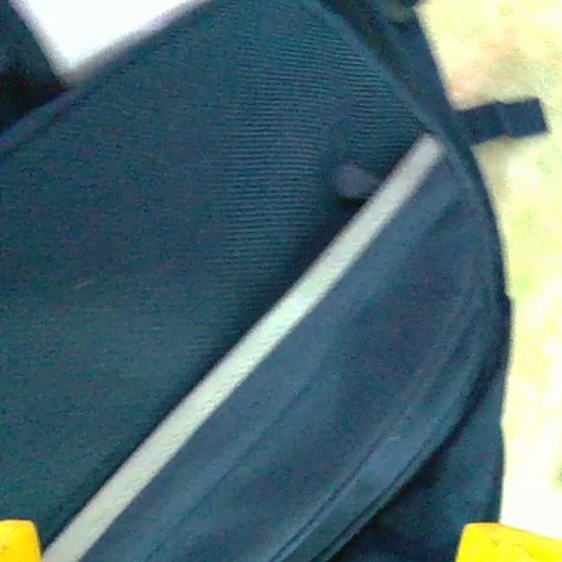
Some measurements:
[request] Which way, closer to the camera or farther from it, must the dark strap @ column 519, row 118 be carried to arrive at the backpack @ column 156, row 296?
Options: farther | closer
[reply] closer
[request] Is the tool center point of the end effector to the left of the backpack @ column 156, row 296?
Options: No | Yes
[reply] No
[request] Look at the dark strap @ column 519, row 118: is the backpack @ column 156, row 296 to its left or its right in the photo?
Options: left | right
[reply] left
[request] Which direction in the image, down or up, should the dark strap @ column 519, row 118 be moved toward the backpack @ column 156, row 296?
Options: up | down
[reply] down
